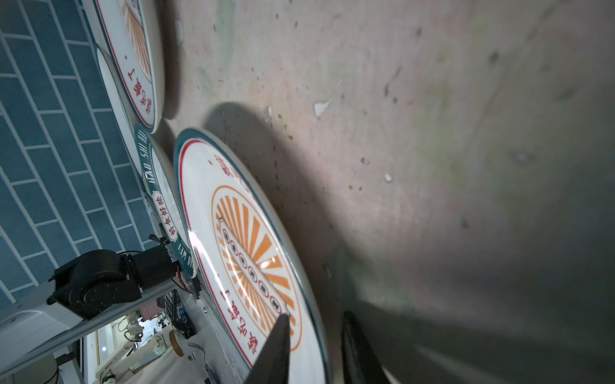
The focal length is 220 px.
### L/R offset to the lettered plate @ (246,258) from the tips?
4.3 cm to the left

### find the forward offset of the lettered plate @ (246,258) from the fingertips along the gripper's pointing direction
5.1 cm

